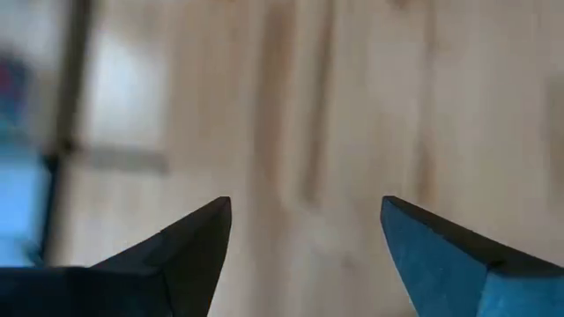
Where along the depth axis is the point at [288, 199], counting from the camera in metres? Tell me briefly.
About 0.311 m from the camera.
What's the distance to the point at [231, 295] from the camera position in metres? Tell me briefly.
Around 0.326 m.
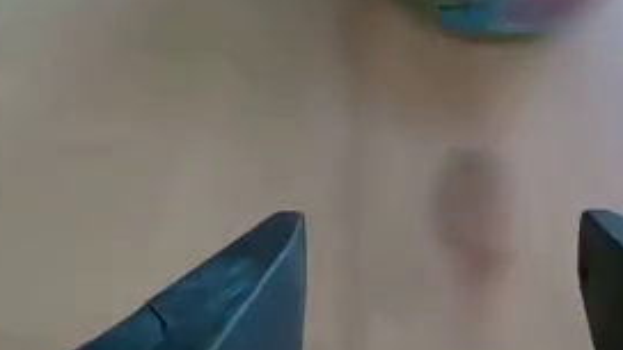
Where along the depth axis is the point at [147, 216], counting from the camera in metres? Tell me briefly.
About 0.161 m from the camera.
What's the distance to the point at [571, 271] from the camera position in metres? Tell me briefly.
Around 0.172 m.
